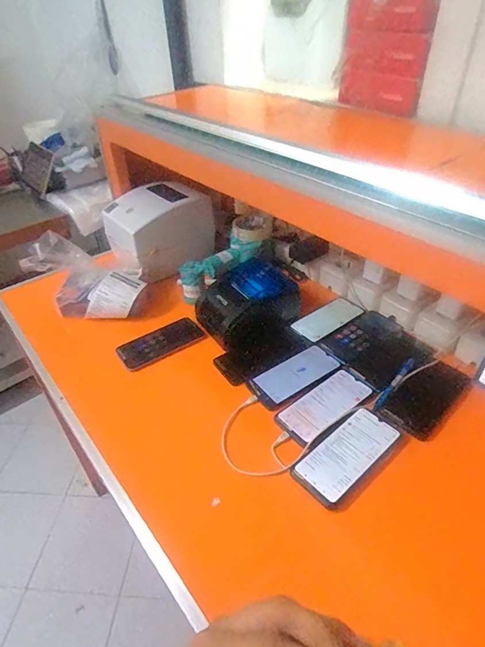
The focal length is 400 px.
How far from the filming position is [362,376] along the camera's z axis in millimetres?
698

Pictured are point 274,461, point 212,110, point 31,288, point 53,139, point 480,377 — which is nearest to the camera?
point 274,461

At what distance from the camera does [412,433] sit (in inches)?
23.41

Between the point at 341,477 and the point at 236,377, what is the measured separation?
0.846ft

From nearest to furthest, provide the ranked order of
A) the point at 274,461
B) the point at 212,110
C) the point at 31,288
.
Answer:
the point at 274,461
the point at 31,288
the point at 212,110

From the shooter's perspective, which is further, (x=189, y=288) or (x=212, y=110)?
(x=212, y=110)

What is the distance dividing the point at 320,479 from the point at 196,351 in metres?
0.336

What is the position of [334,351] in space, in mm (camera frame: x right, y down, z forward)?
(170, 53, 745)

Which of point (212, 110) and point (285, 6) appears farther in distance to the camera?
point (285, 6)

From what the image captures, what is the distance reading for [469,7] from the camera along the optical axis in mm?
596

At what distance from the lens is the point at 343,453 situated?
0.573 m

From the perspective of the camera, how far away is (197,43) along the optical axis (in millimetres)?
1062

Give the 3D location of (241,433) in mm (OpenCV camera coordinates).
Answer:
(-2, 173, 631)

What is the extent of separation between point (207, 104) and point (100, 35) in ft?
2.288

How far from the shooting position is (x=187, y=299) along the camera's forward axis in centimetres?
88.6

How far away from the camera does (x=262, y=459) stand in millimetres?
593

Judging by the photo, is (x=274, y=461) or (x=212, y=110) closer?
(x=274, y=461)

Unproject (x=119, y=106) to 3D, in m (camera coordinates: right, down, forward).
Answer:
(-0.265, -0.466, 0.865)

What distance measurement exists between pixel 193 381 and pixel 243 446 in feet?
0.556

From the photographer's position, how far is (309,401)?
2.155 ft

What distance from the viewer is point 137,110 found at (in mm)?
856

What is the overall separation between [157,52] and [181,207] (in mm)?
1090

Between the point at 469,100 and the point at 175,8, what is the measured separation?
78.9 centimetres
